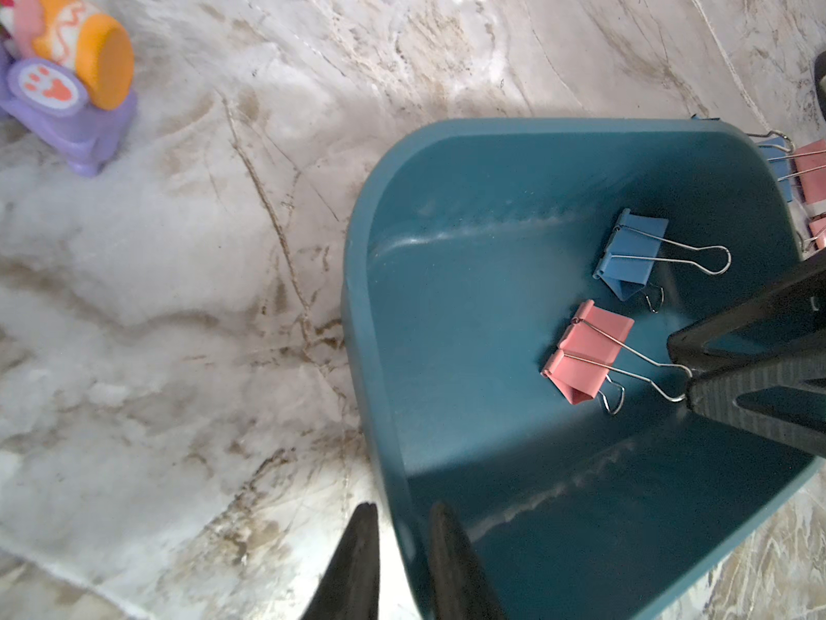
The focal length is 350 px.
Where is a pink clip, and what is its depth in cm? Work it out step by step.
Pixel: (578, 377)
Endpoints: (563, 393), (611, 312)
Size in the image = sqrt((611 - 563)**2 + (393 - 312)**2) = 94 px
Actual size ~ 5.0 cm
Depth = focal length * actual size / size in the image = 350 * 5.0 / 94 = 18.6 cm
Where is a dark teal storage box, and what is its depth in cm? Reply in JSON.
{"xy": [602, 507], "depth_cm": 16.2}
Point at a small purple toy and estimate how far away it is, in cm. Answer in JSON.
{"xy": [48, 91], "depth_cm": 9.4}
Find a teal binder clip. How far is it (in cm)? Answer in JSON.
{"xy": [636, 239], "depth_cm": 21.1}
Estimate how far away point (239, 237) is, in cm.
14.2
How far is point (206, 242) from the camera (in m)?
0.137
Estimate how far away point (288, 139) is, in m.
0.154
